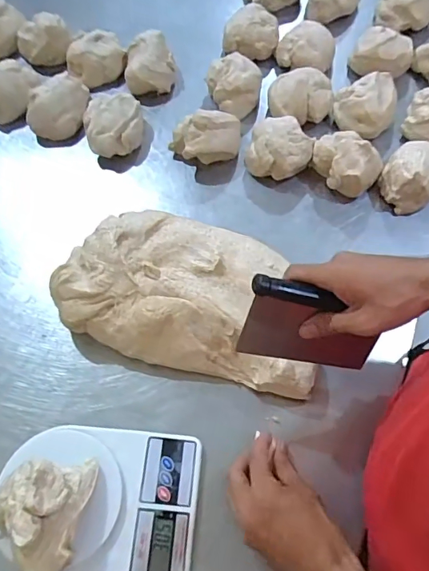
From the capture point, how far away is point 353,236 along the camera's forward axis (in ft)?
2.127

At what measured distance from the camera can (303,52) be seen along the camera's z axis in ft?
2.444

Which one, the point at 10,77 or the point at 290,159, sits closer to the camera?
the point at 290,159

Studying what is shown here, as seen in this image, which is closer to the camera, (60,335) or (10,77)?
(60,335)

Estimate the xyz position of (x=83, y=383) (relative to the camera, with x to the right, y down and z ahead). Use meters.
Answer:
(-0.163, 0.122, 0.570)

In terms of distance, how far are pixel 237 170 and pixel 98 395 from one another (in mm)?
383

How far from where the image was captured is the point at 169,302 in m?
0.545

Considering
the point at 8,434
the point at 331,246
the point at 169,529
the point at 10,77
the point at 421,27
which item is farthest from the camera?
the point at 421,27

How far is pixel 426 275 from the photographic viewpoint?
1.339 feet

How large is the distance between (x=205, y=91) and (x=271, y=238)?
11.61 inches

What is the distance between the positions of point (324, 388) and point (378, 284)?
0.635 ft

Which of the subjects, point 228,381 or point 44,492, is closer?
point 44,492

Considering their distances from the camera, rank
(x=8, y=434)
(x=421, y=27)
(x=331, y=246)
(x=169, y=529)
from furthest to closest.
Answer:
(x=421, y=27) > (x=331, y=246) > (x=8, y=434) > (x=169, y=529)

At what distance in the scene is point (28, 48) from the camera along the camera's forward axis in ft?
2.537

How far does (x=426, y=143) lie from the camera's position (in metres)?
0.672

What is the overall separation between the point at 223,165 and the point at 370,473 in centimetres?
46.9

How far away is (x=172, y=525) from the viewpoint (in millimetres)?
490

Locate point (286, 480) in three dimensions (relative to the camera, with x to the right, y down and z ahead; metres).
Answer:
(0.075, 0.203, 0.475)

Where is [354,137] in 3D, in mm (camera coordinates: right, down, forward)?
(199, -209, 648)

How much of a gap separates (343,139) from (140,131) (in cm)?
30.5

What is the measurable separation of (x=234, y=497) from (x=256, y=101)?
0.586 meters

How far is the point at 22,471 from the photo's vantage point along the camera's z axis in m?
0.447

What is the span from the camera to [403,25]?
31.57 inches
